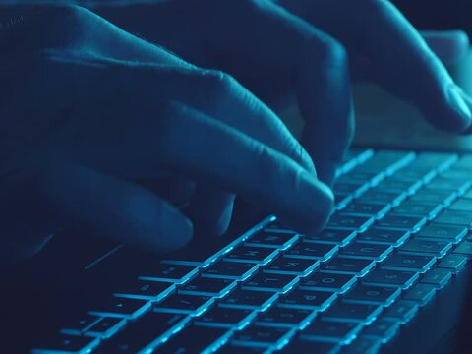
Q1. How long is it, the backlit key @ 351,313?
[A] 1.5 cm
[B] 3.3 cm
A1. A

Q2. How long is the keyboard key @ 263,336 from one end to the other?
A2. 1.5 cm

